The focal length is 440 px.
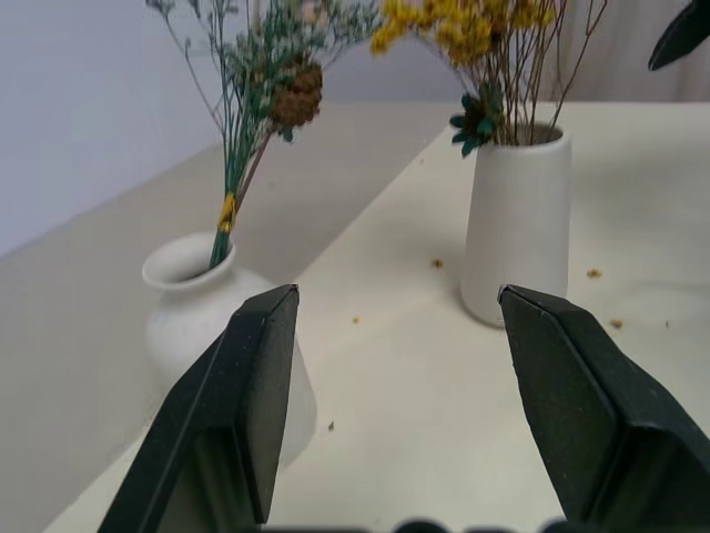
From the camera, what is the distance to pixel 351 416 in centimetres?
26.1

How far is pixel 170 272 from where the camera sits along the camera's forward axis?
19.8 cm

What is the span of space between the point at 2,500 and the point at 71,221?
0.397m

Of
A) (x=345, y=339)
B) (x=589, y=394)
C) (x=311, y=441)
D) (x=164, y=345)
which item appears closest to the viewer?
(x=589, y=394)

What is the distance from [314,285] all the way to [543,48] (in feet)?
0.782

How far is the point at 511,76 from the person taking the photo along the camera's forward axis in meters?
0.230

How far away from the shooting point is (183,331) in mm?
182

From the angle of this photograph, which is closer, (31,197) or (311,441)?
(311,441)

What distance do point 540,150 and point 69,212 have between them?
54.9 centimetres

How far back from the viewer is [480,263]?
0.291m

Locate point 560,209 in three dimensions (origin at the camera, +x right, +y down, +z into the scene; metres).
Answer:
(0.126, -0.036, 0.268)

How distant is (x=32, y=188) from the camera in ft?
1.637

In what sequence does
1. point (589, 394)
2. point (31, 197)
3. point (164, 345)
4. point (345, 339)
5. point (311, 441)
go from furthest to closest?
point (31, 197)
point (345, 339)
point (311, 441)
point (164, 345)
point (589, 394)

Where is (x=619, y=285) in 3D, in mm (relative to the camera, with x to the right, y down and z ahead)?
(198, 13, 326)

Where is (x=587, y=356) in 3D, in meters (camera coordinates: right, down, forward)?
(0.036, 0.014, 0.068)

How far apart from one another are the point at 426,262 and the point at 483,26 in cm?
22.0

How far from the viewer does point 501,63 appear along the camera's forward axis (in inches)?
8.63

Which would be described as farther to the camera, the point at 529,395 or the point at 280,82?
the point at 280,82

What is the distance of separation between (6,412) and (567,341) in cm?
35.5

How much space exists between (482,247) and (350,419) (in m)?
0.137

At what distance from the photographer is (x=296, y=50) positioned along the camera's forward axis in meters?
0.203

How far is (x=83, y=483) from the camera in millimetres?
243

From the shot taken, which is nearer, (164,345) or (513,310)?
(513,310)
